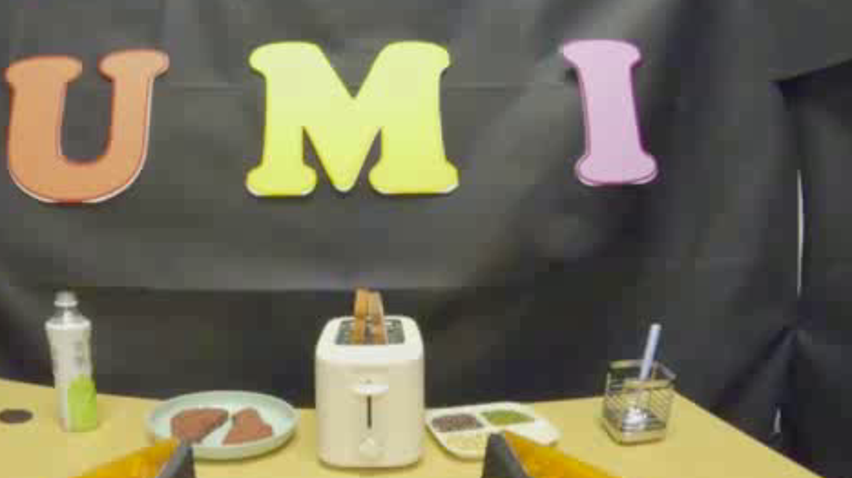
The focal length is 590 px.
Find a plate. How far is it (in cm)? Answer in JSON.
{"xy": [236, 402], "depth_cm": 76.8}
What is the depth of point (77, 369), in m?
0.651
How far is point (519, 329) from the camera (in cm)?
88.6
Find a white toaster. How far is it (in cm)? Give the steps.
Pixel: (367, 374)
Edge pixels: (316, 391), (422, 391)
Size in pixels = 422 - 316 = 106 px
Actual size ≈ 11.3 cm
Depth = focal length · actual size / size in pixels = 590 · 11.3 / 106 = 62.9 cm
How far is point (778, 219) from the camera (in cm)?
89.6
